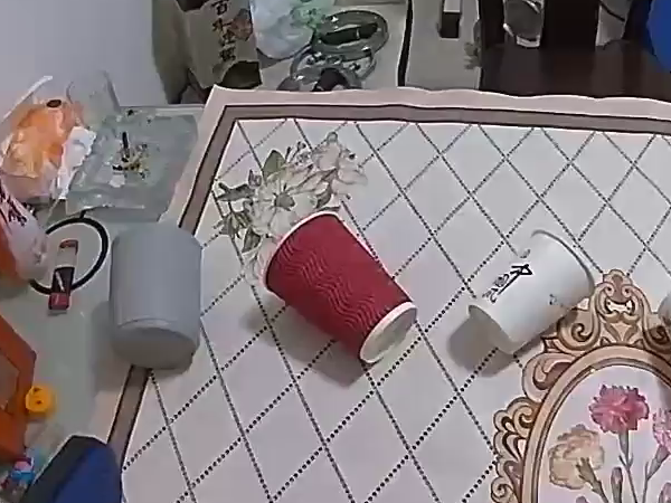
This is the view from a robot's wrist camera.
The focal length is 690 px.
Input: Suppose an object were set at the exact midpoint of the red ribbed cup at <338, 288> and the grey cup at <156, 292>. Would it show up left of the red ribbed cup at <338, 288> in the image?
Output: Yes.
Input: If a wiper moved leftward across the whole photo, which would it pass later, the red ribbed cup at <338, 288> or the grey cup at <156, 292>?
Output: The grey cup.
